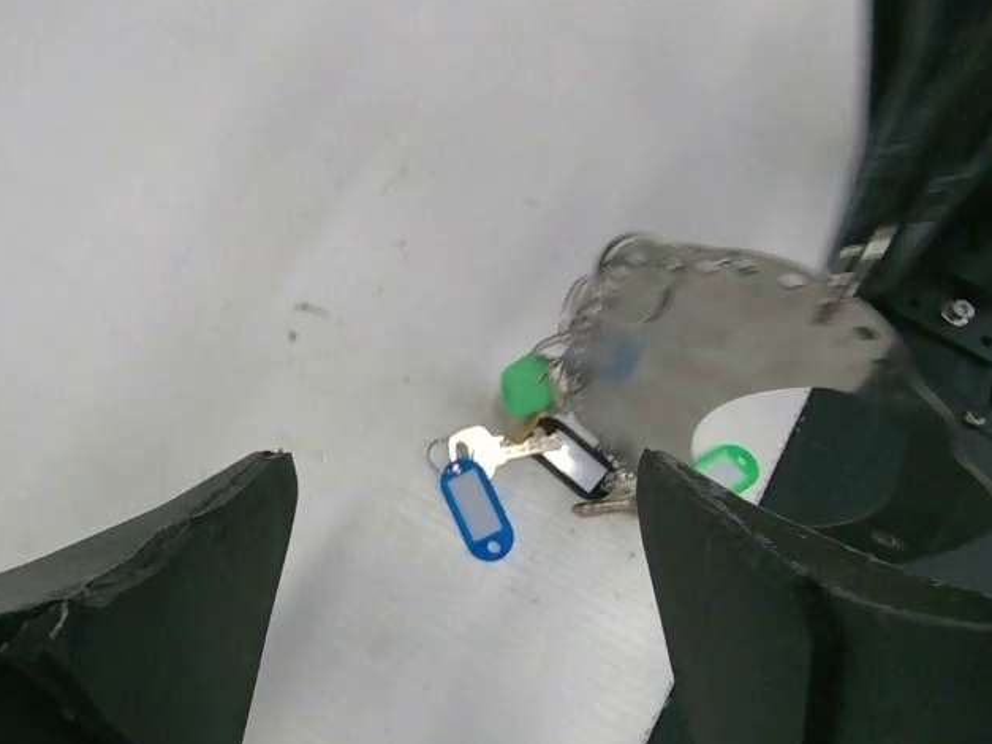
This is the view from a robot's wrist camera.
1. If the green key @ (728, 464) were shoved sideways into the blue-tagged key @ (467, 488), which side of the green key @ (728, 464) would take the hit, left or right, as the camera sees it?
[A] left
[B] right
[A] left
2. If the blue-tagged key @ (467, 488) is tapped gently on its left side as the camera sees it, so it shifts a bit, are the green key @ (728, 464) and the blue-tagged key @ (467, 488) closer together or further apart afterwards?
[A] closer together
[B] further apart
[A] closer together
